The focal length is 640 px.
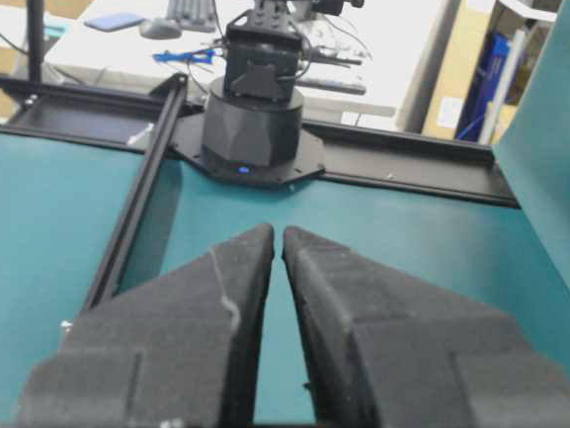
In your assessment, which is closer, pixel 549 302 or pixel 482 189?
pixel 549 302

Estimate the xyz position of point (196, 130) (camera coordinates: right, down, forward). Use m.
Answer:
(-0.117, -0.110, 0.848)

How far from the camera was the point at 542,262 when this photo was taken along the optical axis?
0.73 meters

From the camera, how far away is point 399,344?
0.07 metres

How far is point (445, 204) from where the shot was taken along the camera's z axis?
81.0 centimetres

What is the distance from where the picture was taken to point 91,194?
693mm

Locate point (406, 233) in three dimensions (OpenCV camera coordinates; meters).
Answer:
(0.138, 0.023, 0.735)

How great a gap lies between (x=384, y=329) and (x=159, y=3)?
1.55m

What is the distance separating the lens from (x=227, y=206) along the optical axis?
0.72m

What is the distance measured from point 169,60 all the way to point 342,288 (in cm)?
116.1

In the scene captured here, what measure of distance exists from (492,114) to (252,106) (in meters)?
1.72

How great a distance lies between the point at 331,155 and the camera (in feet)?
2.89

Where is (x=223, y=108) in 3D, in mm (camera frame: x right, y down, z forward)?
(-72, -124, 756)

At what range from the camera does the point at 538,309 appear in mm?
655

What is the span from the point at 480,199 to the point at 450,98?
4.874 feet

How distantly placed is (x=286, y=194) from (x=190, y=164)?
0.12 meters

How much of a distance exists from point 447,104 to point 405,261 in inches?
65.81

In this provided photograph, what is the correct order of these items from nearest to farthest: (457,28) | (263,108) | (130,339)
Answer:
(130,339)
(263,108)
(457,28)

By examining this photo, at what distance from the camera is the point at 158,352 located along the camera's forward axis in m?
0.07

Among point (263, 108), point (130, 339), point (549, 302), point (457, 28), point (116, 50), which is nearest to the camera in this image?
point (130, 339)

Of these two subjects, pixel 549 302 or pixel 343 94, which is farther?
pixel 343 94

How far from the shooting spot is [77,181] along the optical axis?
70.9cm
